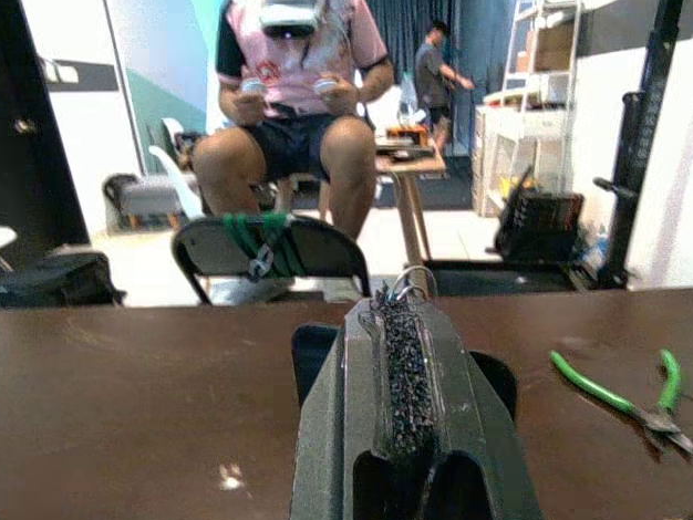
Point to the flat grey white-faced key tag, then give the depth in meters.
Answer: Flat grey white-faced key tag not found
Where along the depth axis is pixel column 146, row 469, counting from the camera? Give it in meters. Number only.
Answer: 0.317
Let me know the depth of the seated person. Give it in meters. Number only.
Answer: 1.130
Distance of pixel column 324, row 461 from the lens? Give it in meters. Number only.
Answer: 0.065
